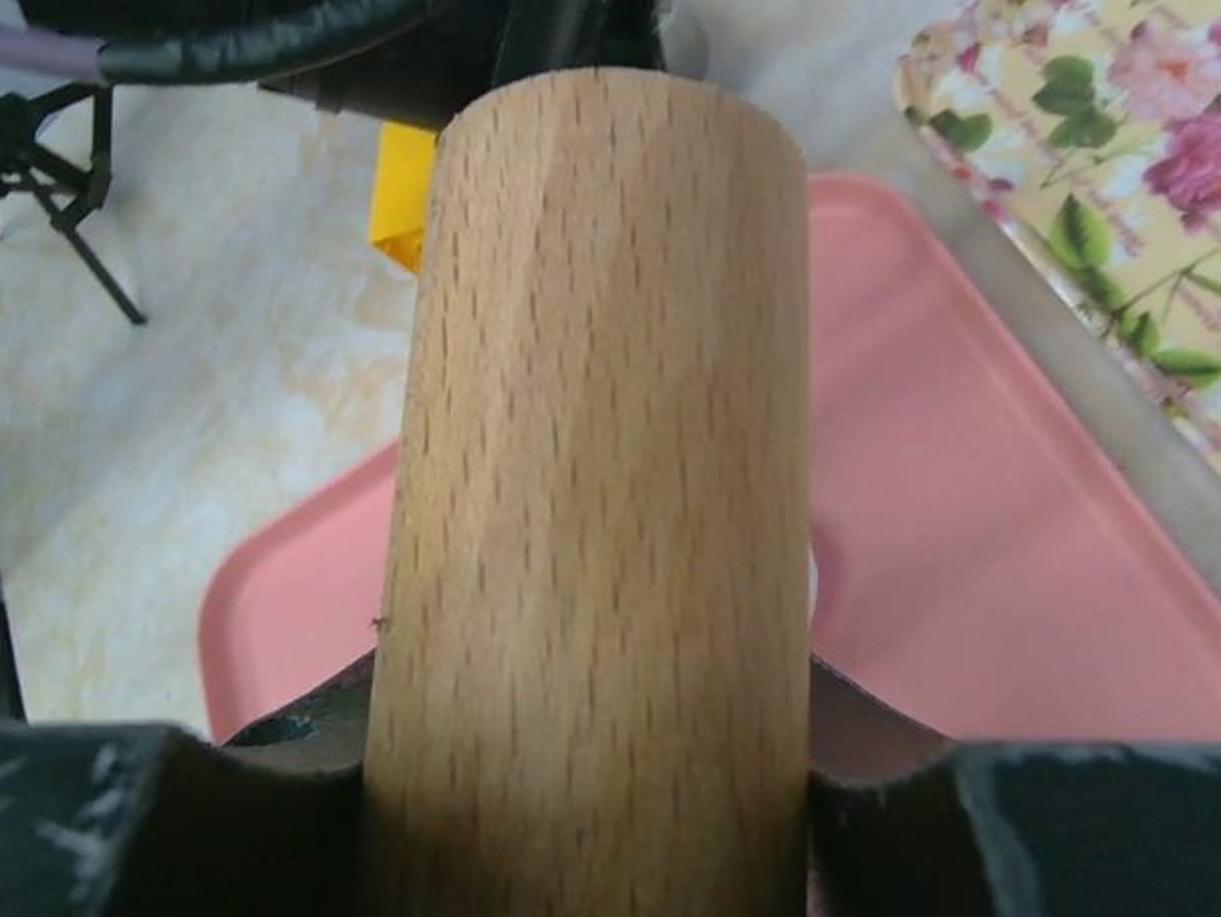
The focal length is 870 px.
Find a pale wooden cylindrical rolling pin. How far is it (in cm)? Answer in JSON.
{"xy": [585, 764], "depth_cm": 5.6}
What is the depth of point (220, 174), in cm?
45.8
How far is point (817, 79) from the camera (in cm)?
31.8
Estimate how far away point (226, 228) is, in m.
0.440
